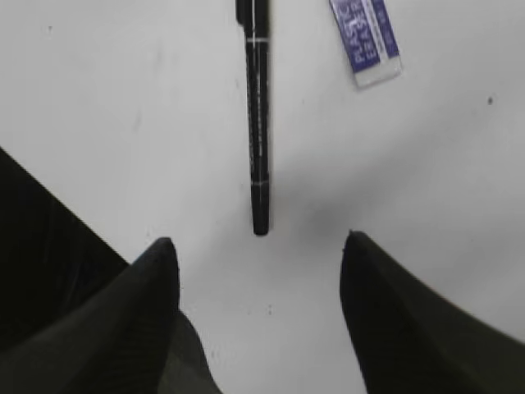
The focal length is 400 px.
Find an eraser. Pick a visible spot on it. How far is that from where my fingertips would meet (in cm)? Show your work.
Where the fingertips would meet: pixel (260, 266), depth ≈ 12.1 cm
Eraser: pixel (367, 37), depth ≈ 16.1 cm
Ahead = object depth − fingertip depth = 16.1 − 12.1 = 4.0 cm
Right of the fingertips ≈ 4.2 cm
Down from the fingertips ≈ -8.3 cm
Total distance = √(ahead² + right² + down²) = √(4.0² + 4.2² + (-8.3)²) = 10.1 cm
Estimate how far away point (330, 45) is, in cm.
17.2
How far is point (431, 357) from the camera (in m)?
0.07
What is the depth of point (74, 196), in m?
0.21
